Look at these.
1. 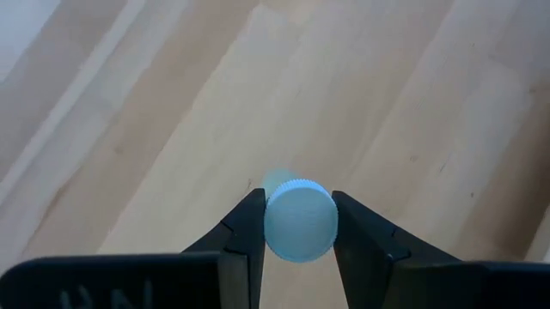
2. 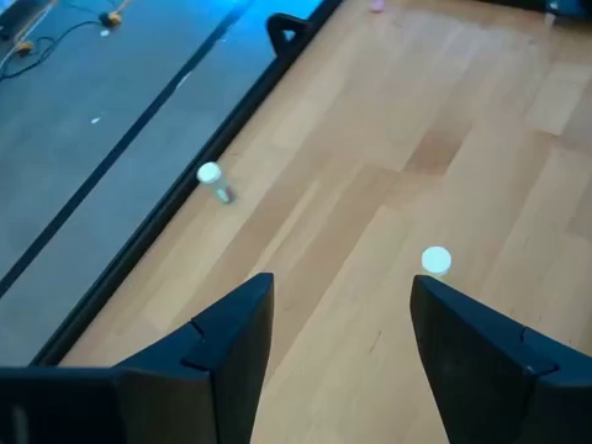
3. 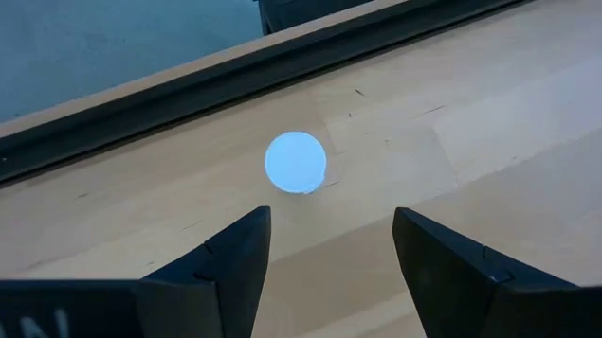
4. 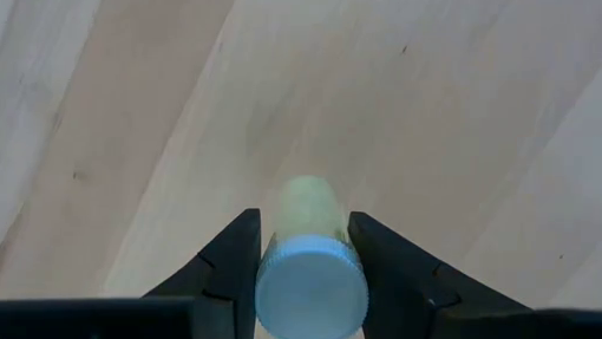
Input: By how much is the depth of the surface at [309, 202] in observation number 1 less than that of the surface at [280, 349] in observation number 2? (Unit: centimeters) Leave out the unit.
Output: 34.1
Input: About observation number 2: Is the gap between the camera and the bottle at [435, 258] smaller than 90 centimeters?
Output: yep
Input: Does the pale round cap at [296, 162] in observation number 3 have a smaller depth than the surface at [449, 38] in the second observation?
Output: yep
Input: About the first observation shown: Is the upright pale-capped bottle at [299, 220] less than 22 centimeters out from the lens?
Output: yep
